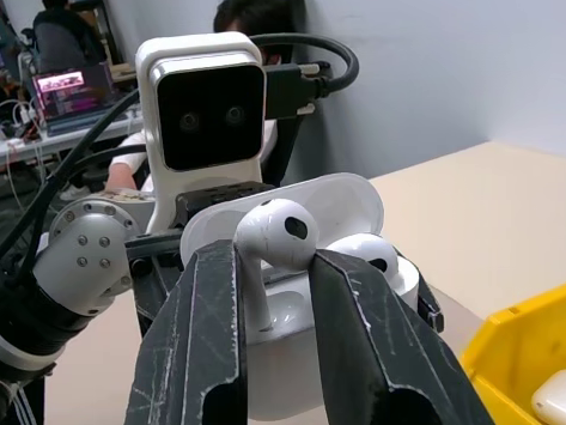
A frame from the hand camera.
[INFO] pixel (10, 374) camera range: 27 centimetres.
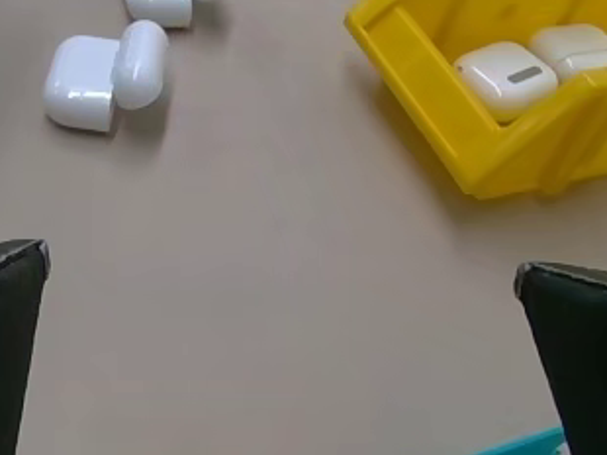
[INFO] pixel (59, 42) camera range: 35 centimetres.
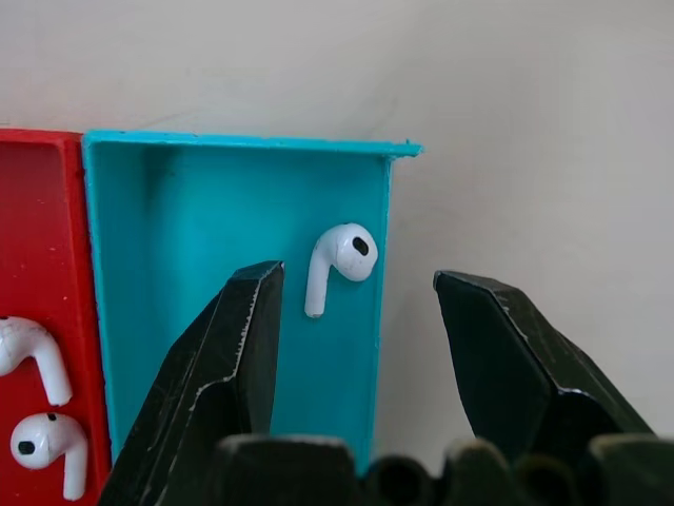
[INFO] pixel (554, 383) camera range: 6 centimetres.
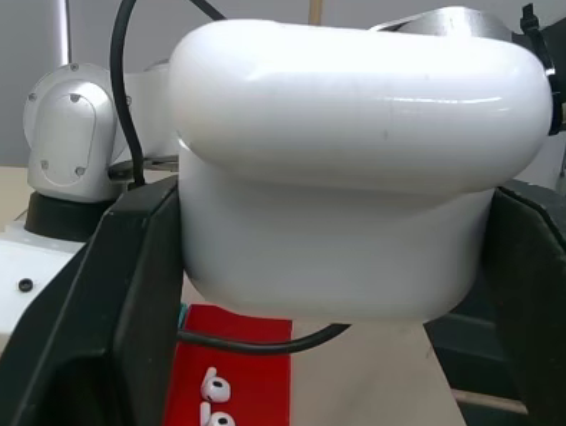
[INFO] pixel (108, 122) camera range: 27 centimetres.
